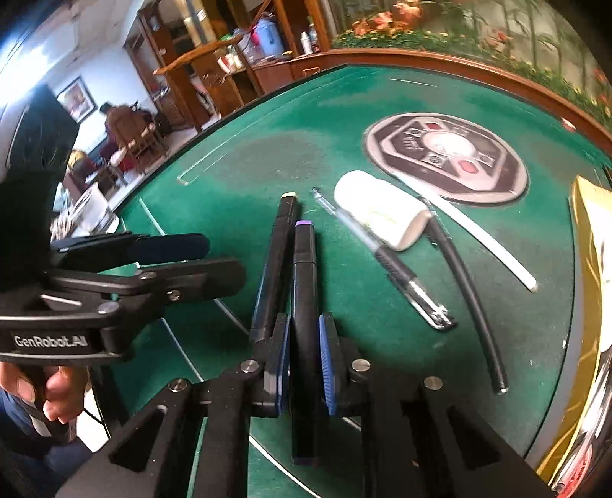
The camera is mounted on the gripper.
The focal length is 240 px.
When you look at this picture and think about how far things are from the camera, which would you say is nearer, the green table at (236, 184) or the purple cap at (305, 244)?
The purple cap
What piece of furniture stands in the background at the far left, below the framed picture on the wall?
A wooden chair
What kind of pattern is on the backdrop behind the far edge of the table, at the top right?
Floral
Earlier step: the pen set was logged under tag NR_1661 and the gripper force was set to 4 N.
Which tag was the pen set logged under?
NR_1661
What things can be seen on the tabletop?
There are several dark pens, a white cylindrical object, a thin white stick and a round grey panel with buttons.
